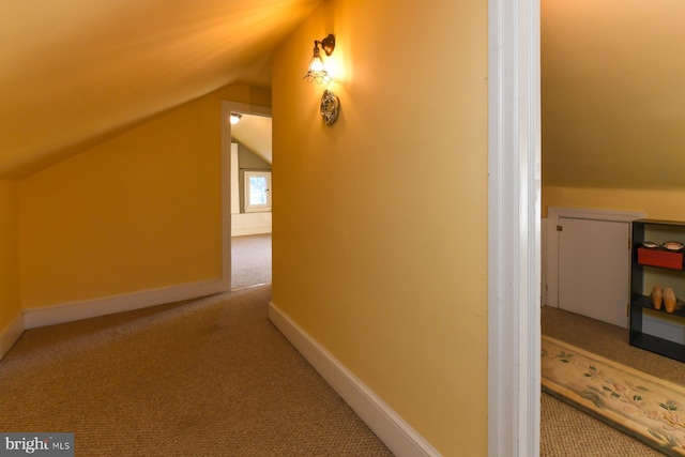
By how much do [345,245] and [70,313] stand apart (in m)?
2.67

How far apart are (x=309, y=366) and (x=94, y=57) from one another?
6.19 ft

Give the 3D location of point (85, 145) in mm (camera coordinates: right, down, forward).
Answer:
(-2025, -657, 2506)

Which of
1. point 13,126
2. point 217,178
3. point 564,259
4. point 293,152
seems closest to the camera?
point 13,126

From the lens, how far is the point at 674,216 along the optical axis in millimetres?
2232

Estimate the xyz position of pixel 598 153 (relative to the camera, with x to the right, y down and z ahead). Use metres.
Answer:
(1.78, -0.52, 2.21)

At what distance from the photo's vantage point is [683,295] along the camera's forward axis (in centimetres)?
224

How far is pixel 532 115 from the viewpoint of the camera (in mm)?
922

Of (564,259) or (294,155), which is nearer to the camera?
(294,155)

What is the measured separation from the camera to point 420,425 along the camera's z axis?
126 cm

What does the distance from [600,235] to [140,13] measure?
3297 mm

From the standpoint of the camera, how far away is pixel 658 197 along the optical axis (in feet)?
7.54

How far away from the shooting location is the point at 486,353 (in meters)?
1.01

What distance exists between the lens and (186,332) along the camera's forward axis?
255 centimetres

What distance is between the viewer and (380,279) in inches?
57.8

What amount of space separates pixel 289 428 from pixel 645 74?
2428 millimetres

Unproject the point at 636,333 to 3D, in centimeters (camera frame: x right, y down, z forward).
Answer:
(212, 76, 229)

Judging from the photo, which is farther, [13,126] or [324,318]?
[324,318]

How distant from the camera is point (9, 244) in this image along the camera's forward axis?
7.63ft

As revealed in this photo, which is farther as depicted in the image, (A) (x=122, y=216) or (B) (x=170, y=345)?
(A) (x=122, y=216)

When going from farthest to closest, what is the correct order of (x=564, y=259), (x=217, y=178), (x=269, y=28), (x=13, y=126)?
1. (x=217, y=178)
2. (x=564, y=259)
3. (x=269, y=28)
4. (x=13, y=126)

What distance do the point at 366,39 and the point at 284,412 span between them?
1.87 metres

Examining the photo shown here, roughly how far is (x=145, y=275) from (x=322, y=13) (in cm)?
281
